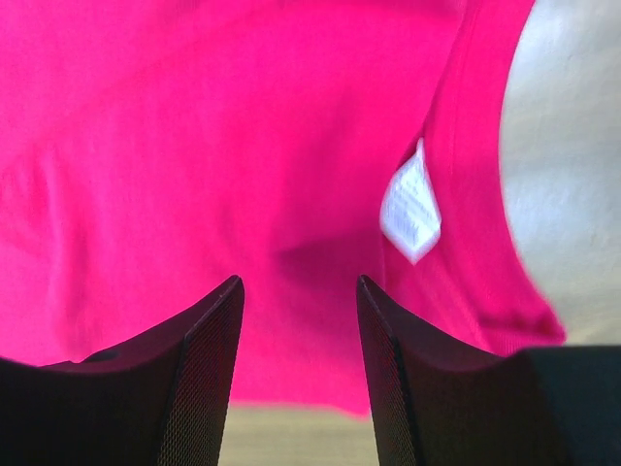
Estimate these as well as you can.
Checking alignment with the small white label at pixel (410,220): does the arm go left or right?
Right
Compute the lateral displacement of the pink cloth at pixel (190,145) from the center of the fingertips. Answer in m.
Left: 0.047 meters
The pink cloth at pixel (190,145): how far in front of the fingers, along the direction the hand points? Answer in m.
0.055 meters
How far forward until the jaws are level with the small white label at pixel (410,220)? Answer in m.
0.014 meters
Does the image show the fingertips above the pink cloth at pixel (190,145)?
No
